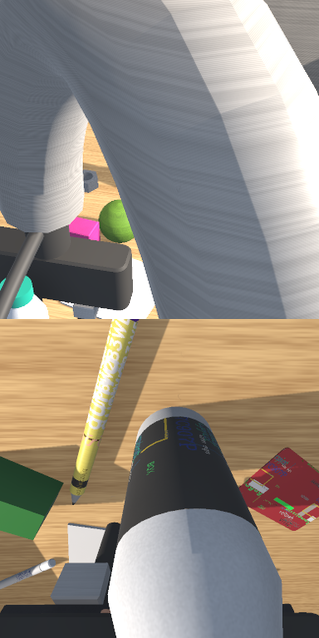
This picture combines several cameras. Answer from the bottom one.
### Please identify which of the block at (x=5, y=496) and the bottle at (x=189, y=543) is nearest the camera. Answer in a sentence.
In this photo, of the block at (x=5, y=496) and the bottle at (x=189, y=543), the one closer to the camera is the bottle.

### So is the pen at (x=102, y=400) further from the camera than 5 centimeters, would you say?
yes

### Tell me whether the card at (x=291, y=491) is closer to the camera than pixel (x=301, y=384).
no

